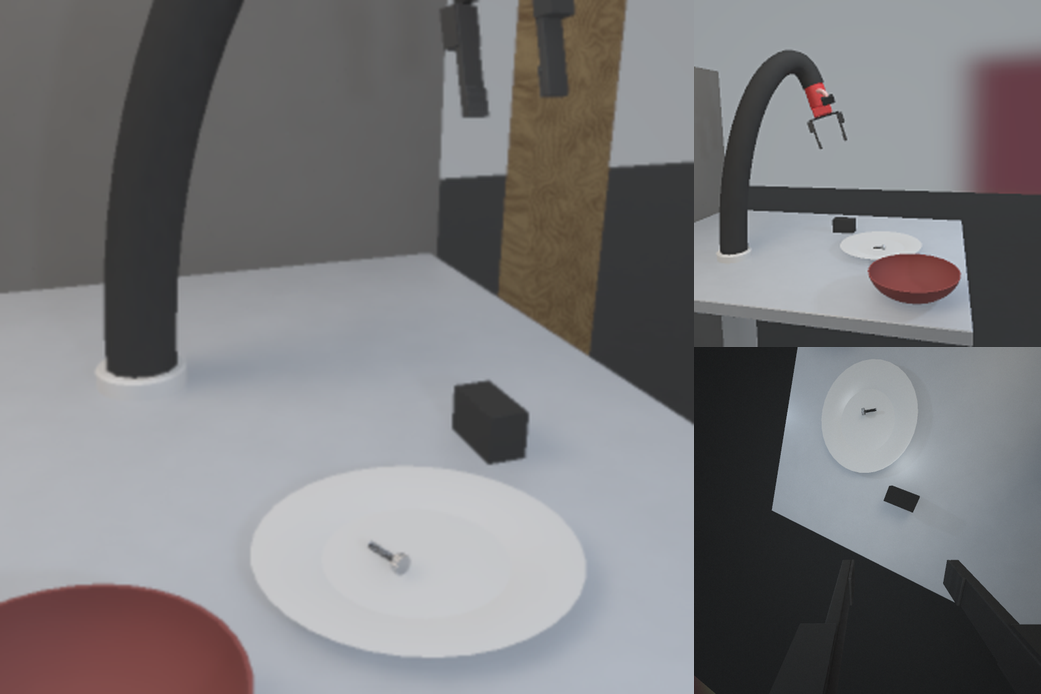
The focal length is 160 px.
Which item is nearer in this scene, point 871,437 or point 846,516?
point 871,437

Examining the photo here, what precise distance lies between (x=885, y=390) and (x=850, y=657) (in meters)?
2.095

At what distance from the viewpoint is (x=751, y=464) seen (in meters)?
1.459

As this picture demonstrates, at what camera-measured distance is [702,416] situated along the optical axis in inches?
59.34

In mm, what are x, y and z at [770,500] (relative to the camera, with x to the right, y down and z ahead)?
(-884, -184, 1486)

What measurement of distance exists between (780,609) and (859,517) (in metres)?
1.894

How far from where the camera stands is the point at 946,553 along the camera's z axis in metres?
0.402

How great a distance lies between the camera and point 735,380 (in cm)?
131.9

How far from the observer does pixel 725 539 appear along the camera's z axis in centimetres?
180.4

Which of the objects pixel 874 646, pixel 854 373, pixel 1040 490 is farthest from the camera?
pixel 874 646

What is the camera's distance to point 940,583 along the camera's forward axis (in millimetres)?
425

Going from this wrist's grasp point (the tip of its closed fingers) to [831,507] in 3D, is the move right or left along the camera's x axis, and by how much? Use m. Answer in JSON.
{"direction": "left", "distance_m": 0.130}

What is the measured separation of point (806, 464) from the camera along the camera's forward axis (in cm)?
46.4

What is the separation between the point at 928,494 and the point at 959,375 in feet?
0.767

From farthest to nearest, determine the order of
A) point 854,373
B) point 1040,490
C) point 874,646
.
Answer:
point 874,646 → point 854,373 → point 1040,490

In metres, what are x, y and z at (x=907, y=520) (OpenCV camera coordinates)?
(0.100, -0.001, 0.414)

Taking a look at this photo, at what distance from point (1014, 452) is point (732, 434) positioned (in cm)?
197.0

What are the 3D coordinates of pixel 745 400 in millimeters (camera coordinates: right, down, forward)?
(-994, -979, 1331)

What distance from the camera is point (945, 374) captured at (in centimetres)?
32.6

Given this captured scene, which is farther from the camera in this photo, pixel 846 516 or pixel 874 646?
pixel 874 646

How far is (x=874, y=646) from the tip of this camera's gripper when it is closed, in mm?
1760

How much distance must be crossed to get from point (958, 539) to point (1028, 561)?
0.475 feet

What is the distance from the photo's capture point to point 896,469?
39.4 cm

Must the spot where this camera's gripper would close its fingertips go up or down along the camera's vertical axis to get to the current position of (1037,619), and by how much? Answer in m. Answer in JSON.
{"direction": "down", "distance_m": 0.182}

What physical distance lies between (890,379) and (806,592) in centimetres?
173.8

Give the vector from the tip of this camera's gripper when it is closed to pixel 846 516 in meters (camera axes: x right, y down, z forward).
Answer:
(-0.086, -0.055, 0.324)
